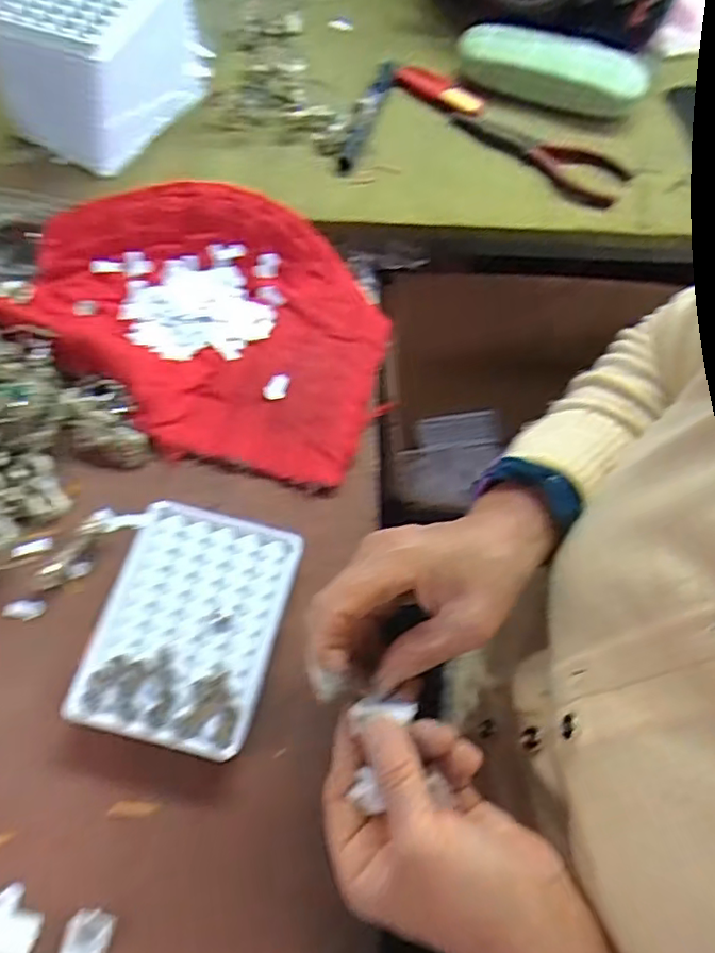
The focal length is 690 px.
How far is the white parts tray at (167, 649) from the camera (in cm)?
40.4
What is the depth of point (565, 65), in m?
0.581
